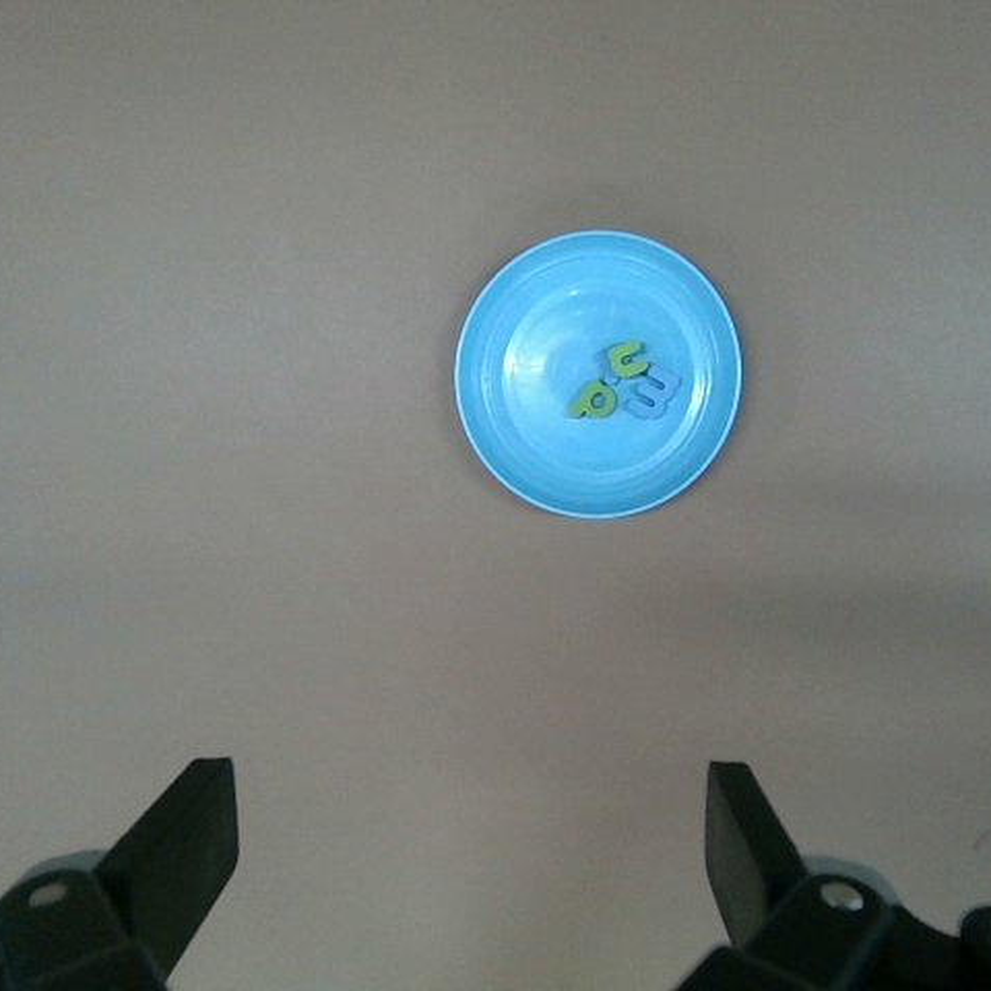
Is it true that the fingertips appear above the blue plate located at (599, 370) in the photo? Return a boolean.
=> False.
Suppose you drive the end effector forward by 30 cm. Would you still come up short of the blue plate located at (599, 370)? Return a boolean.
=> True
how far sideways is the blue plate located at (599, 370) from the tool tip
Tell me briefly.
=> 6.6 cm right or so.
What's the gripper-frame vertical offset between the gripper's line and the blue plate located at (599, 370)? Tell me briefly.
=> Approximately 12.2 cm up.
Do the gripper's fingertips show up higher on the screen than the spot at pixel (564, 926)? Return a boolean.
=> True.
